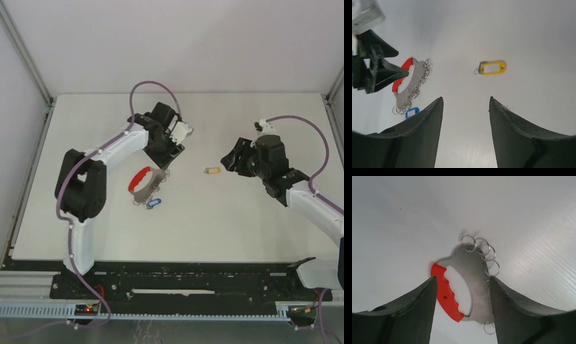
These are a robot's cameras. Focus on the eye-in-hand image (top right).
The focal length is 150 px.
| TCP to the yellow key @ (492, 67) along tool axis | 12.0 cm |
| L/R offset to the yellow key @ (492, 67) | 4.9 cm right |
